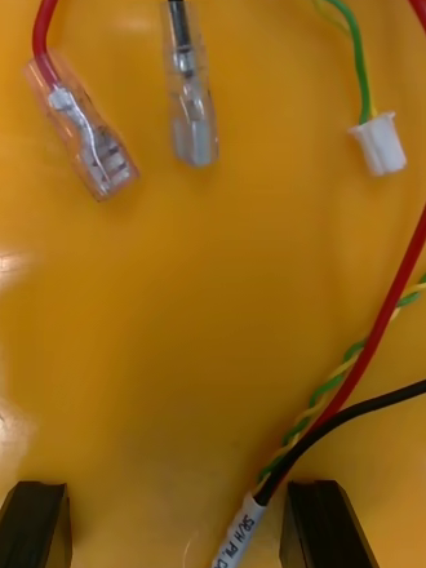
1. Checking: how far is the spot at (393, 416) from the spot at (133, 527)?
a: 9.9 centimeters b: 5.5 centimeters c: 32.5 centimeters d: 18.0 centimeters
b
2. What's the depth to the spot at (143, 380)?
a: 32.8 centimeters b: 17.3 centimeters c: 9.1 centimeters
c
3. 5 centimeters — is the spot at (138, 231) closer than that to the camera?
a: No b: Yes
a
4. Depth estimate for the spot at (393, 416), please.
a: 61.6 centimeters b: 33.4 centimeters c: 18.1 centimeters d: 9.8 centimeters
d
5. Depth estimate for the spot at (100, 245), please.
a: 4.6 centimeters b: 1.4 centimeters c: 8.1 centimeters d: 2.6 centimeters
c
6. Could you check if the spot at (227, 212) is closer to the camera than 6 centimeters?
a: No b: Yes
a
7. Report the depth value at the spot at (141, 487).
a: 10.0 centimeters b: 5.3 centimeters
a
8. is the camera less than 7 centimeters away from the spot at (133, 527)
a: No b: Yes
a
